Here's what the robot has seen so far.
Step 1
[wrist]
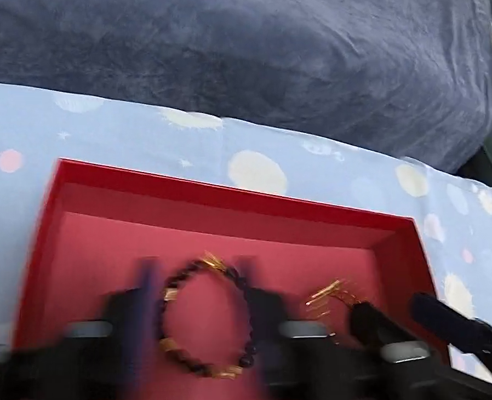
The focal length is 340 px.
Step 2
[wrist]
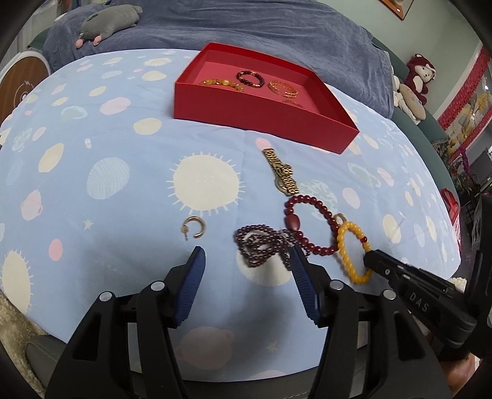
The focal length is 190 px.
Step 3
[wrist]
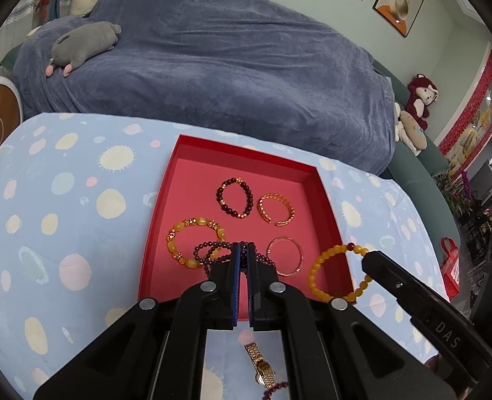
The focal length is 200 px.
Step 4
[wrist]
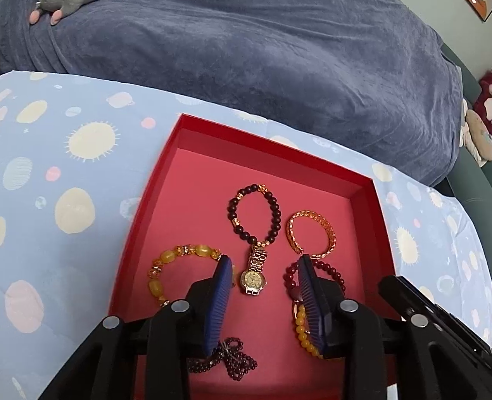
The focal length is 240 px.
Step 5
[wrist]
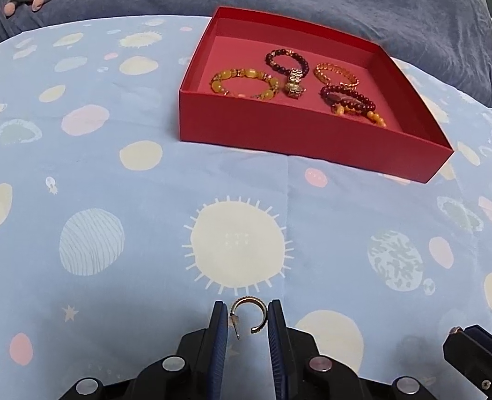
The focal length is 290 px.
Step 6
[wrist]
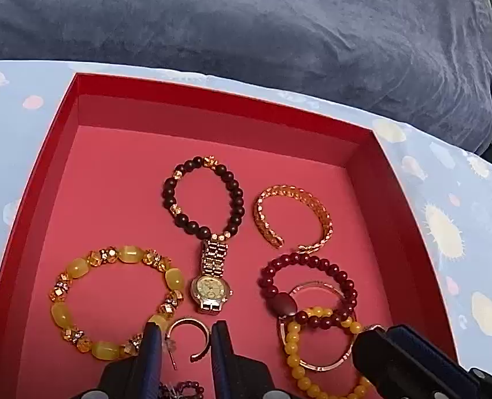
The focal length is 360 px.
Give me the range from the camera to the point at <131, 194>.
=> Approximately 0.226 meters
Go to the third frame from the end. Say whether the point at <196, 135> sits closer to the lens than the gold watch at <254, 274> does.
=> No
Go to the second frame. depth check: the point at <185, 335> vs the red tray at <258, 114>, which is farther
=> The red tray at <258, 114>
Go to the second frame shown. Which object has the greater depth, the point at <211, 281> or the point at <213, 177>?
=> The point at <213, 177>
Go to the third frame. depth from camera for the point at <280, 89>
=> Approximately 0.822 meters
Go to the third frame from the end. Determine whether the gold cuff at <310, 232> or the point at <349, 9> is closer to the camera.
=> The gold cuff at <310, 232>
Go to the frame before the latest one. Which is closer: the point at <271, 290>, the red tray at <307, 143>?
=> The point at <271, 290>
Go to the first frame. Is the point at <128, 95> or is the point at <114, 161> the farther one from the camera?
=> The point at <128, 95>
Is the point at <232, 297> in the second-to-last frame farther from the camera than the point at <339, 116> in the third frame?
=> No
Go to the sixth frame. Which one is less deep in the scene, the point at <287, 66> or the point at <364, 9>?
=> The point at <287, 66>
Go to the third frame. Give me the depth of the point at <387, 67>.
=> Approximately 1.225 meters
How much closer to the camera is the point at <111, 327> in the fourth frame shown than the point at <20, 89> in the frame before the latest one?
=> 0.192 meters
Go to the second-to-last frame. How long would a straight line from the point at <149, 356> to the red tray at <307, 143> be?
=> Approximately 0.188 meters
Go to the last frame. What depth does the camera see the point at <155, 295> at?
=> Approximately 0.188 meters
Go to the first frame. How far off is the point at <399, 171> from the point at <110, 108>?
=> Approximately 0.305 meters
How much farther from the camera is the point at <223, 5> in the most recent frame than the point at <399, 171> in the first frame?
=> 0.331 meters
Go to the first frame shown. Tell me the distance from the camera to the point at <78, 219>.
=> Approximately 0.182 meters
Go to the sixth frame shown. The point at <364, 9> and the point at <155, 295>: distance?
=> Approximately 1.084 meters
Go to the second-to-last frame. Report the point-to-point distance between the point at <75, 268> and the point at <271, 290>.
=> Approximately 0.122 meters
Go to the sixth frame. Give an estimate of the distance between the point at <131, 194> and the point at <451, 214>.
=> Approximately 0.331 meters
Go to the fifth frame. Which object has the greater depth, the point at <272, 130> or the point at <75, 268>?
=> The point at <272, 130>
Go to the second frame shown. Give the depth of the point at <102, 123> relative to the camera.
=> Approximately 0.169 meters
